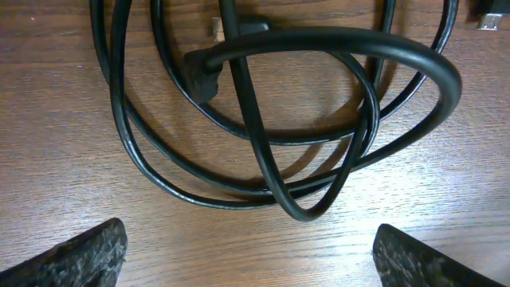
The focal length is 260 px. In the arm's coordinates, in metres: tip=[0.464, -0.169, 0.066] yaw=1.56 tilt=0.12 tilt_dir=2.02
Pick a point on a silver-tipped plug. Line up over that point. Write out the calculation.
Silver-tipped plug: at (215, 29)
Where the gripper would land: (242, 152)
Offset right in the image ≈ -0.013 m
Offset up in the image ≈ 0.071 m
Image right, in the arm's axes = (cos(yaw), sin(yaw)) = (cos(1.56), sin(1.56)) = (0.011, 1.000)
Image up, in the arm's axes = (-sin(yaw), cos(yaw)) = (-1.000, 0.011)
Move = offset right * image right + offset up * image up = -0.013 * (0.011, 1.000) + 0.071 * (-1.000, 0.011) = (-0.071, -0.012) m
Target = tip + move = (0.464, -0.169) + (-0.071, -0.012) = (0.393, -0.181) m
Distance to move = sqrt((-0.071)^2 + (-0.012)^2) = 0.072 m
Lined up to begin with (within 0.02 m)? 0.072 >= 0.02, so no
